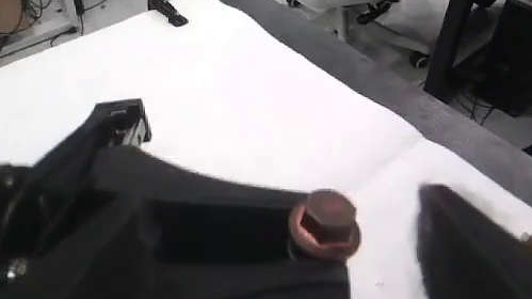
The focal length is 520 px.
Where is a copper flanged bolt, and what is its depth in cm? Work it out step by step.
Location: (322, 226)
Edges: (324, 190), (324, 258)
Span in the image = 258 - 190 = 68 px
Physical span ~ 1.9 cm
Depth = focal length * physical span / span in the image = 520 * 1.9 / 68 = 14.5 cm
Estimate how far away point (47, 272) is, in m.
0.083
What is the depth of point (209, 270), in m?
0.137
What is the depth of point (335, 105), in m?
0.627
